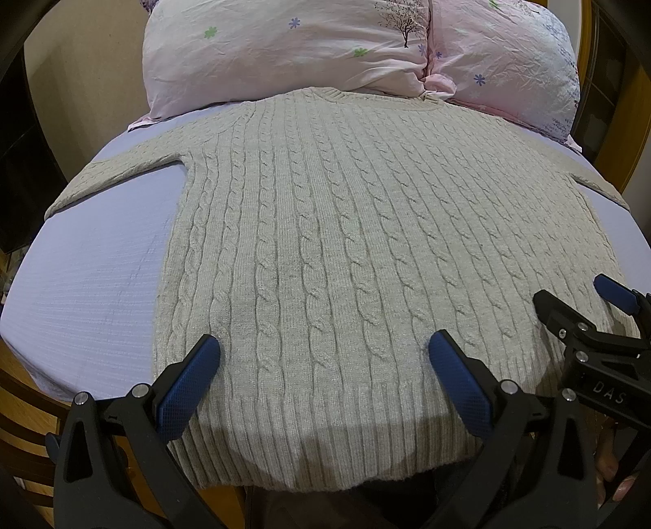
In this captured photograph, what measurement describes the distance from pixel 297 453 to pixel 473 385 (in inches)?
2.93

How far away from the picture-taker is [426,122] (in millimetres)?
268

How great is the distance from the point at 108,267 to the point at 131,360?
0.288 ft

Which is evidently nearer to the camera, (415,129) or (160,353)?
(160,353)

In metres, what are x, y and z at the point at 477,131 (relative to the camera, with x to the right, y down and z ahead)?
(0.223, -0.204, 0.272)

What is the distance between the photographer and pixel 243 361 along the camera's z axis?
0.352 ft

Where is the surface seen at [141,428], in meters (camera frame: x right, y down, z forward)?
(-0.051, 0.044, 0.046)

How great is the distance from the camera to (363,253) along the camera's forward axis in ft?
0.471

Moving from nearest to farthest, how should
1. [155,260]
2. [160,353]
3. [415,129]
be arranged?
[160,353]
[155,260]
[415,129]

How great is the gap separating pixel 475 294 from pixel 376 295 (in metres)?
0.060

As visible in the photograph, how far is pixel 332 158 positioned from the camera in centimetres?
20.4

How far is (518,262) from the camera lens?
138mm

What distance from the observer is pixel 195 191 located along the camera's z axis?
17.9 cm

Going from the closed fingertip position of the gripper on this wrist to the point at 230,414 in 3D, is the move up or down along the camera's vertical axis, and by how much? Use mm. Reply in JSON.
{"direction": "down", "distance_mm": 28}

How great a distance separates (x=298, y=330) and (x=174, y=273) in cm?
8.4

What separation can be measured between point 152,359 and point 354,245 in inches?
5.11

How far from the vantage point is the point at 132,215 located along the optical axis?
0.176 meters

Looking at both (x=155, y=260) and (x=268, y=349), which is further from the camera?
(x=155, y=260)

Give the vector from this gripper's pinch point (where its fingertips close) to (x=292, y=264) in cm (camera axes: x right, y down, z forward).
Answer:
(-1.7, -3.9, 0.8)

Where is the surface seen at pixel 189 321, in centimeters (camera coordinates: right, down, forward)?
(-7.0, 2.6, 11.6)

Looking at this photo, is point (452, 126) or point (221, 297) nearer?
point (221, 297)

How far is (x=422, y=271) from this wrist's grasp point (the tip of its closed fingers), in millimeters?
67

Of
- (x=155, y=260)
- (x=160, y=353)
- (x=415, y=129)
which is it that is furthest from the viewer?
(x=415, y=129)

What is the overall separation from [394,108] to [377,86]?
3.39 inches

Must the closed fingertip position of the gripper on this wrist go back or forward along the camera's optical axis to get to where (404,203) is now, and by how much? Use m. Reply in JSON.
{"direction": "forward", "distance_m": 0.039}

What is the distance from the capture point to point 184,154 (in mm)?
219

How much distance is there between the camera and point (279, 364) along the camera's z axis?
10.7 cm
